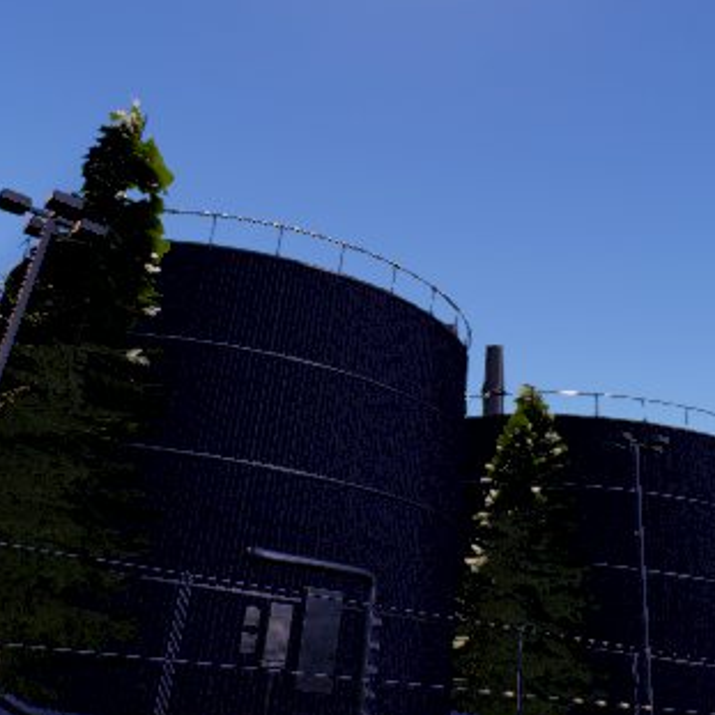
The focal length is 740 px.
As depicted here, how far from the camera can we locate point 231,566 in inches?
780

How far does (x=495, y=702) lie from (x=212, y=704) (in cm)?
1051

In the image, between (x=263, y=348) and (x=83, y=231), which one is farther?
(x=263, y=348)

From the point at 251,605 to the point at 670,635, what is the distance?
64.8ft

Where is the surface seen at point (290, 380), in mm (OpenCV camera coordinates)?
(-1941, 520, 21568)

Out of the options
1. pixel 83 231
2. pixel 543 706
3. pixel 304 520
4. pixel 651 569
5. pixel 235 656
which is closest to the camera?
pixel 83 231

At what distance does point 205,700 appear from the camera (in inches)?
745

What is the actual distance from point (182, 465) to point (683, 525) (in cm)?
2293

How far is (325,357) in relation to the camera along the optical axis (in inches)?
873

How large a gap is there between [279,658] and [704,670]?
20.3m

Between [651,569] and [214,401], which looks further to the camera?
[651,569]

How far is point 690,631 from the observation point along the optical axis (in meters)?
31.9

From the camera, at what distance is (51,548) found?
15848 millimetres

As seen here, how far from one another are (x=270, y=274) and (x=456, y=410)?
8793 millimetres

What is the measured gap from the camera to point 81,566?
15699 millimetres

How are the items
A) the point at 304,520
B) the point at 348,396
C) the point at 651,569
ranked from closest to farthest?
the point at 304,520
the point at 348,396
the point at 651,569

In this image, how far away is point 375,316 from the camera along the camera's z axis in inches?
924

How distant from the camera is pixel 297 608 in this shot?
20.2 metres

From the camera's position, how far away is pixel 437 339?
84.2 ft

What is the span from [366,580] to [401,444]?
13.5ft

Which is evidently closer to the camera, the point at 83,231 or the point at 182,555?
the point at 83,231

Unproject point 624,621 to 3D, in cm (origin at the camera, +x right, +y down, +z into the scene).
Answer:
(1062, 1022, 3180)

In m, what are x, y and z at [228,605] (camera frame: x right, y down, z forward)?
(-3.23, 5.97, 19.56)
